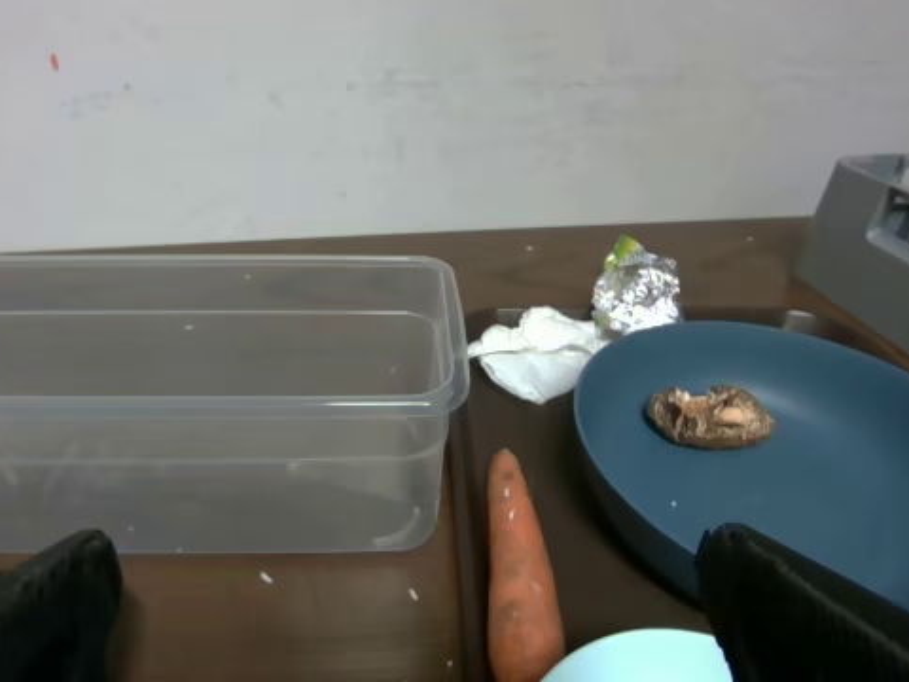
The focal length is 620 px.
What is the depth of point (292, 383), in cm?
37.3
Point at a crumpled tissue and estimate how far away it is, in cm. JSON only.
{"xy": [536, 355], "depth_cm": 39.6}
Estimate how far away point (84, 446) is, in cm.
24.3
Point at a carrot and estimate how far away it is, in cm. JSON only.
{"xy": [521, 567], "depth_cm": 25.0}
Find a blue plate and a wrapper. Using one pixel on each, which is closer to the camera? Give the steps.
Blue plate: pixel (862, 472), depth: about 32.3 cm
Wrapper: pixel (633, 294), depth: about 43.2 cm
Compare the depths: 32.3 < 43.2
Closer to the camera: blue plate
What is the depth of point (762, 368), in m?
0.36
